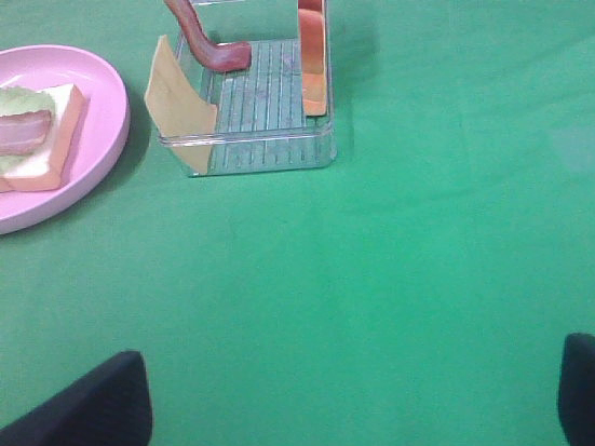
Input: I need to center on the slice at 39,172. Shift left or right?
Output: Left
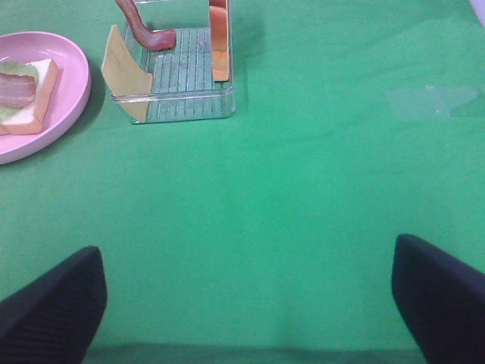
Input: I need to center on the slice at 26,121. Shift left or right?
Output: Left
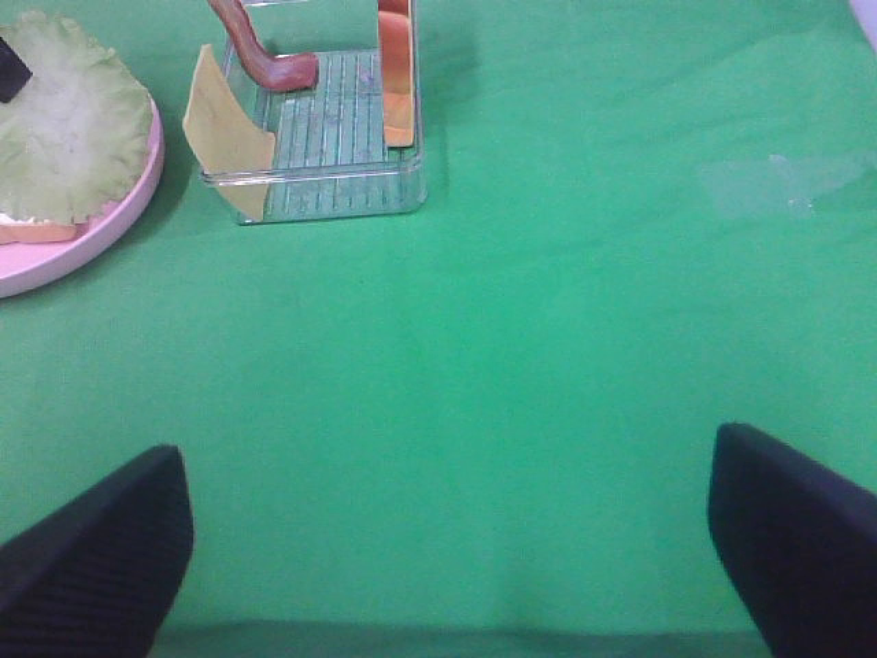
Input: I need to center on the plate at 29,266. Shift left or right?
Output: Left
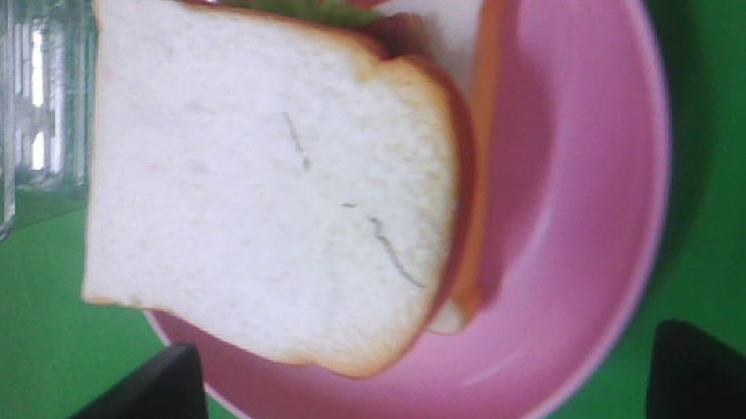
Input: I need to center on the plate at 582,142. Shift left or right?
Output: Right
